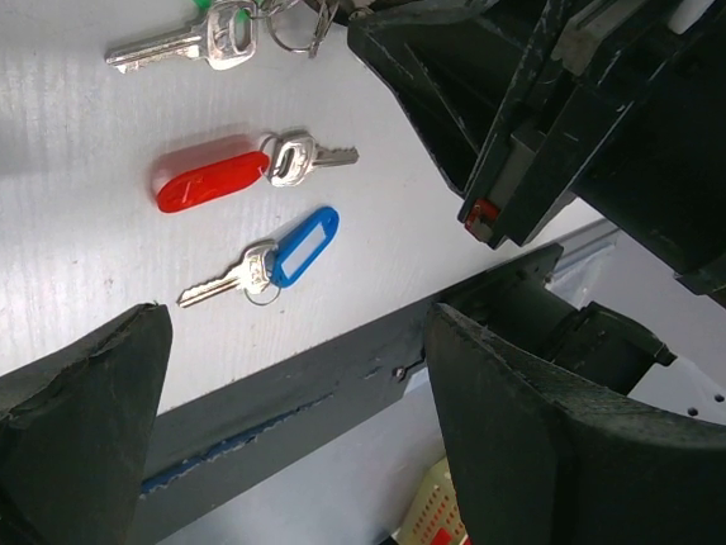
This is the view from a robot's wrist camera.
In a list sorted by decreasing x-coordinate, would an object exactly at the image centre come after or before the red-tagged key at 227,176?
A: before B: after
A
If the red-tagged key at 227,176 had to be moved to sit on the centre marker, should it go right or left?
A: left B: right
B
